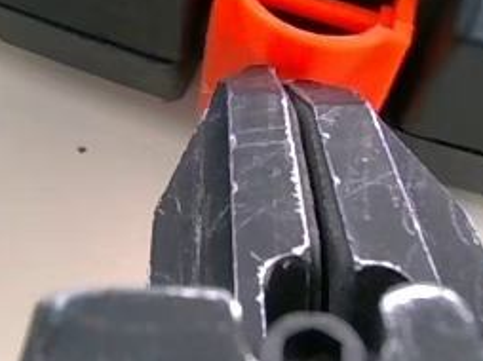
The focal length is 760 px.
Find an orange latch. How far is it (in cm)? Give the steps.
Pixel: (307, 31)
Edge pixels: (208, 19), (397, 75)
Apparent size = sqrt((397 - 208)^2 + (75 - 19)^2) = 197 px
Actual size: about 2.6 cm
Depth = focal length * actual size / apparent size = 760 * 2.6 / 197 = 10.0 cm
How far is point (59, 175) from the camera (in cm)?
14.4
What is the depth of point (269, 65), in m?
0.10
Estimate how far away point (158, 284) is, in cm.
6.5
